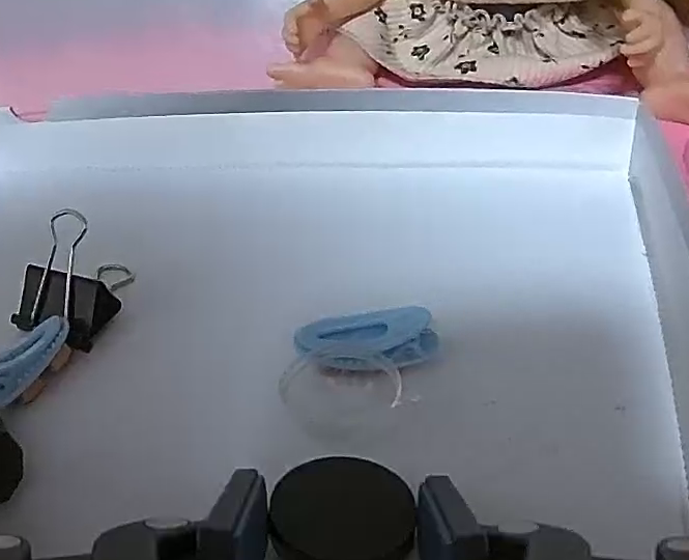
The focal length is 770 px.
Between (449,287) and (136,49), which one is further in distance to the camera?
(136,49)

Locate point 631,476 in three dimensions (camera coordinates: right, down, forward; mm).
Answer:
(70, 48, 175)

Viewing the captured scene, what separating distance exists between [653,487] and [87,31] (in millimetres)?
363

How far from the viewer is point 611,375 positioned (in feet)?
0.664

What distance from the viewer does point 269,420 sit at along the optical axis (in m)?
0.202

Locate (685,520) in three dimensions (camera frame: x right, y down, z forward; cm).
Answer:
(8.0, 5.6, 16.3)

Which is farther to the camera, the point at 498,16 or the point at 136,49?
the point at 136,49

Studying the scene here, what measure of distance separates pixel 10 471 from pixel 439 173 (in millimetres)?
187

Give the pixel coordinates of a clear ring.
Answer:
(345, 387)

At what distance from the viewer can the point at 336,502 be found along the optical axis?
155mm

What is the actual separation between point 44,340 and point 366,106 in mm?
151

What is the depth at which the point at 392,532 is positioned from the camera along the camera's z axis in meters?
0.152

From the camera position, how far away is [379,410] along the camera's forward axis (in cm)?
20.2

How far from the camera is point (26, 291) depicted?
23.7 centimetres

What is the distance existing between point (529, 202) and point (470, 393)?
9.6 cm

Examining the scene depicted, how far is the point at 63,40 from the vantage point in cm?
39.7

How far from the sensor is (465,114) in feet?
0.939

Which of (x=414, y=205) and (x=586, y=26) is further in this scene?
(x=586, y=26)
